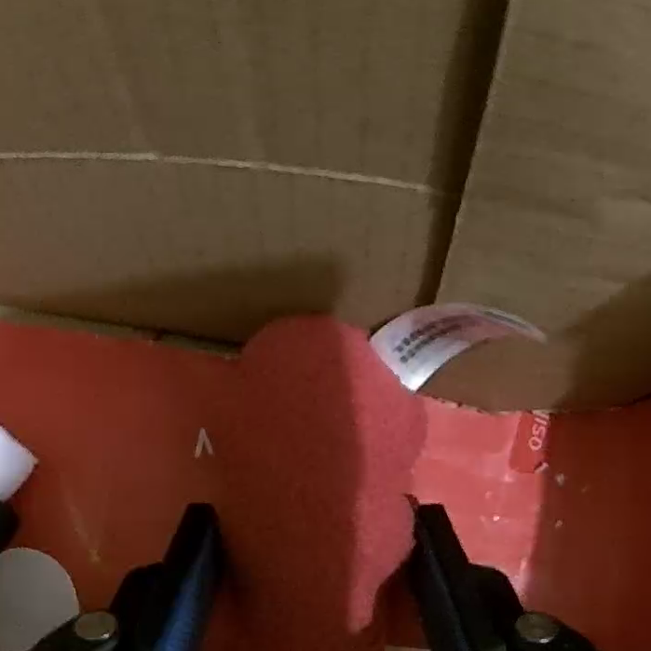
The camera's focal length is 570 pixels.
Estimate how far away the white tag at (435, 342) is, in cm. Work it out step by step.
Actual size ≈ 2.6 cm
Opposite edges: (383, 363), (509, 313)
Size in the image = √((509 - 383)² + (363 - 313)²) = 136 px
Depth = focal length · actual size / size in the image = 570 · 2.6 / 136 = 10.9 cm
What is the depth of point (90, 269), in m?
0.118
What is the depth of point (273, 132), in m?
0.072
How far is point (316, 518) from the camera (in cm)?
9.7
